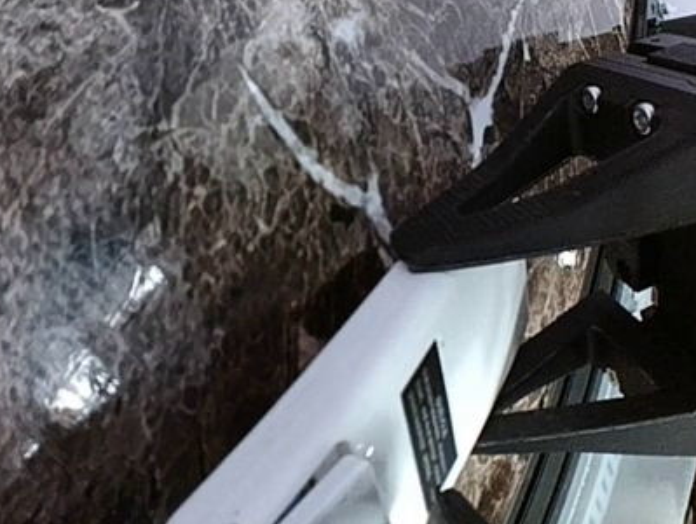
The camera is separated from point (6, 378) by 8.0cm.
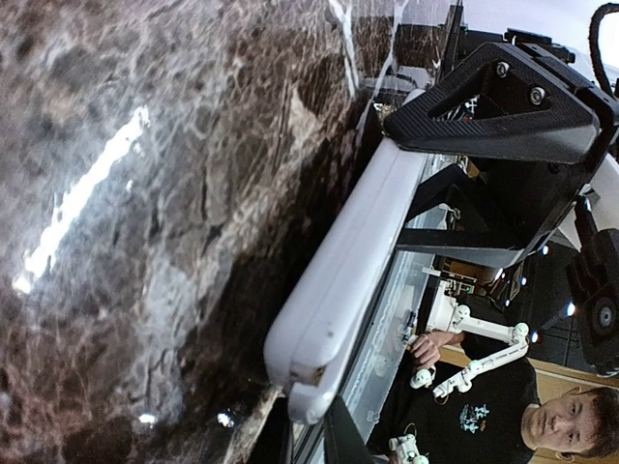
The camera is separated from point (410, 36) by 16.0cm.
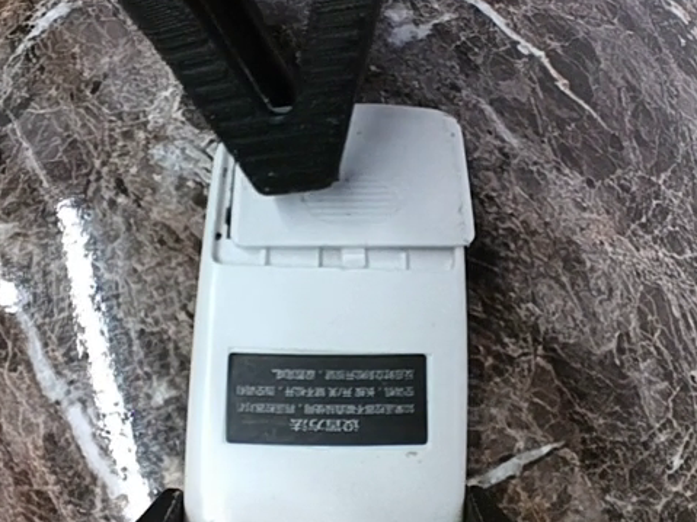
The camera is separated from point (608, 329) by 11.7cm.
